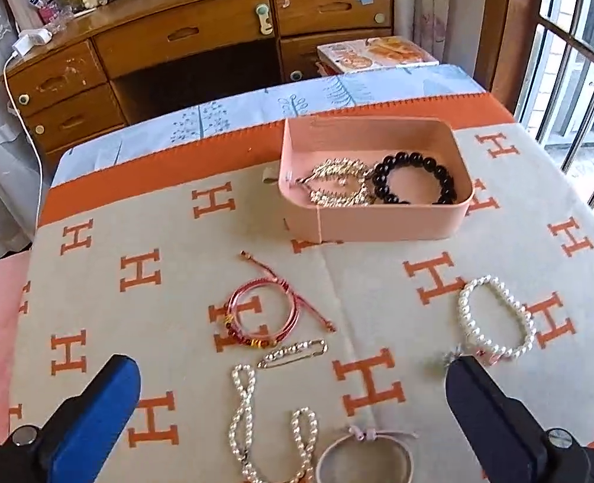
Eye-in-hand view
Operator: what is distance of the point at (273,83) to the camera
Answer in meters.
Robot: Estimated at 1.225 m.
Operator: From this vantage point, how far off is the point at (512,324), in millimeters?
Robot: 265 mm from the camera.
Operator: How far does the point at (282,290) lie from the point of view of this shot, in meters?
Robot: The camera is 0.309 m from the point at (282,290).
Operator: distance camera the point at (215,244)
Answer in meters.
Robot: Roughly 0.346 m from the viewpoint.
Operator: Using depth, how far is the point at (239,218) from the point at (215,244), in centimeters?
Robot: Somewhere around 3.8 cm.
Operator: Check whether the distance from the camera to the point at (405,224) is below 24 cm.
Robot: Nope.
